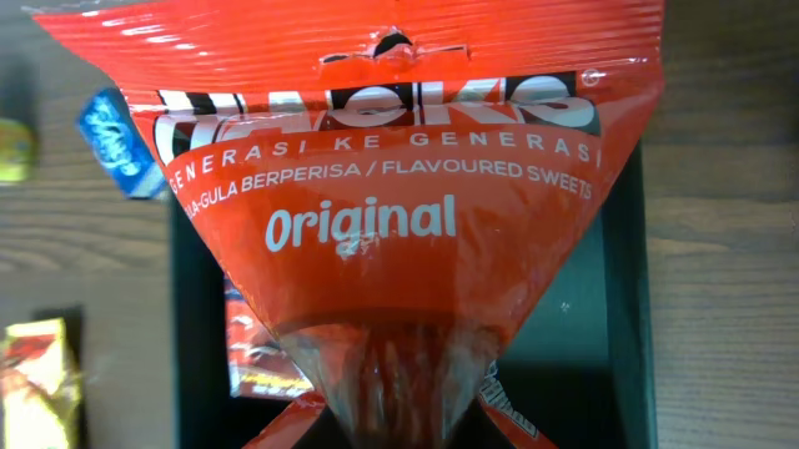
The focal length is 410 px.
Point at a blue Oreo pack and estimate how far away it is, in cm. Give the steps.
Position in the image: (106, 126)
Edges: (93, 98), (145, 197)
Size in the image = √((145 − 93)² + (197 − 98)²) = 112 px
True size ≈ 8.0 cm
Depth = focal length × true size / size in the image = 410 × 8.0 / 112 = 29.3 cm
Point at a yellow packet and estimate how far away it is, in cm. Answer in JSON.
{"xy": [40, 378], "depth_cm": 29.9}
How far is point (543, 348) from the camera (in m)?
0.202
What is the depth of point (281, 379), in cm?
19.2
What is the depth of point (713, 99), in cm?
18.1
